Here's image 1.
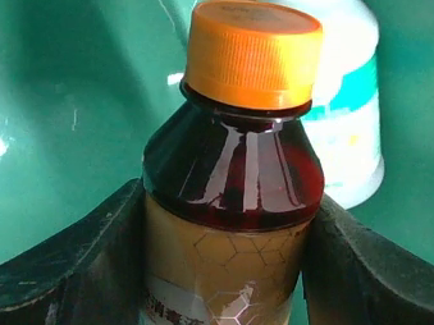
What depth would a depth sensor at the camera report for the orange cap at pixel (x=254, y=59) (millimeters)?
97 millimeters
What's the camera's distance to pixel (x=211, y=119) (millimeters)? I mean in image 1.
107 millimeters
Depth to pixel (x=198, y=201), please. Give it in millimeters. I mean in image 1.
106 millimeters
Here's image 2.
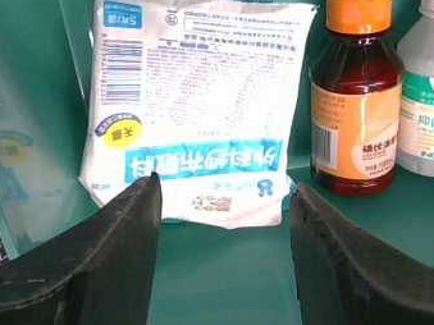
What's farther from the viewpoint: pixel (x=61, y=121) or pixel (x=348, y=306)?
Pixel (x=61, y=121)
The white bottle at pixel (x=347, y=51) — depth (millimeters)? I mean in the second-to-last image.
148 millimeters
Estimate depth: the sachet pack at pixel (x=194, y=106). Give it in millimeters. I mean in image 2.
217 millimeters
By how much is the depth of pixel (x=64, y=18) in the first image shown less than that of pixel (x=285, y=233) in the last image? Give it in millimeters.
91 millimeters
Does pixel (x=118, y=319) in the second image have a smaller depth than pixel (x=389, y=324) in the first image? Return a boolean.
False
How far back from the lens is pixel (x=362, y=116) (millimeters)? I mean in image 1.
164 millimeters
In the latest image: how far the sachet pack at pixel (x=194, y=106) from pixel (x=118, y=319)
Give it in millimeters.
129 millimeters
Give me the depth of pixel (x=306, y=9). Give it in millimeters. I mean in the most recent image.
197 millimeters
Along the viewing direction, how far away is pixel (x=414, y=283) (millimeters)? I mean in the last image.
76 millimeters
